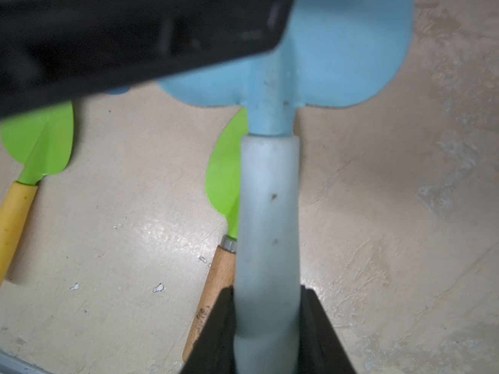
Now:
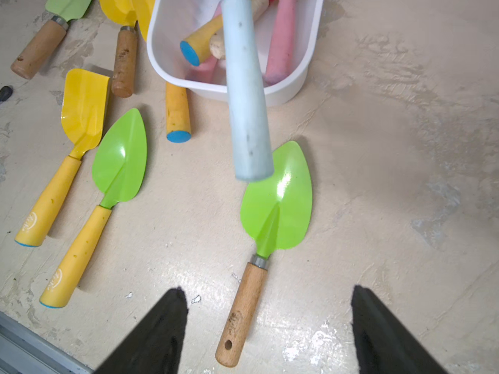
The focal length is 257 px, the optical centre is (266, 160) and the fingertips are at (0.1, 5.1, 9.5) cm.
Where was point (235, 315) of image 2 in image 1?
[203, 311]
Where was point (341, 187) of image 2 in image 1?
[332, 150]
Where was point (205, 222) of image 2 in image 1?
[162, 198]
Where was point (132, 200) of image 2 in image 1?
[63, 172]
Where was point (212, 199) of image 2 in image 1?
[168, 168]
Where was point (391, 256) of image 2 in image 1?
[390, 230]
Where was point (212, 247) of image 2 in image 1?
[173, 227]
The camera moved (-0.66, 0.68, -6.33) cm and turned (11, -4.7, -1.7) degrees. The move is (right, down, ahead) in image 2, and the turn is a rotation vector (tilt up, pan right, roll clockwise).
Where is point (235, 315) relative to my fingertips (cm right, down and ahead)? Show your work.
Same point in image 1: (203, 311)
Lens distortion: small
Without the rotation = (203, 311) rotated by (-11, 4.7, 1.7) degrees = (212, 381)
Disparity in y = 381 - 315 = 66 px
Pixels from centre = 381 - 160 = 221 px
Depth = (focal length * move down - pixels from centre * move ahead) / disparity = (257 * 0.68 - 221 * (-6.33)) / 66 = (174.76 - (-1398.93)) / 66 = 1573.69 / 66 = 23.8 cm
Right of the camera: about -2.9 cm
Down from the camera: about 13.4 cm
Offset = (right, down, depth) - fingertips = (-2.9, 13.4, 23.8) - (0.1, 5.1, 9.5) = (-3.0, 8.3, 14.3) cm
Is that point where the fingertips would close? no
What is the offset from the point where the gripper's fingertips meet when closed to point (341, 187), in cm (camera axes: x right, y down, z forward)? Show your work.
Same point in image 1: (332, 150)
Lens distortion: small
Without the rotation = (332, 150) rotated by (-11, 4.7, 1.7) degrees = (356, 202)
Disparity in x = 356 - 341 = 15 px
Pixels from centre = 356 - 266 = 90 px
Depth = (focal length * move right - pixels from centre * move ahead) / disparity = (257 * (-0.66) - 90 * (-6.33)) / 15 = (-169.62 - (-569.7)) / 15 = 400.08 / 15 = 26.7 cm
Right of the camera = (x - centre x) * depth / focal length = (341 - 266) * 26.7 / 257 = 7.8 cm
Down from the camera = (y - centre y) * depth / focal length = (187 - 160) * 26.7 / 257 = 2.8 cm
Offset = (right, down, depth) - fingertips = (7.8, 2.8, 26.7) - (0.1, 5.1, 9.5) = (7.7, -2.3, 17.2) cm
Is that point where the fingertips would close? no
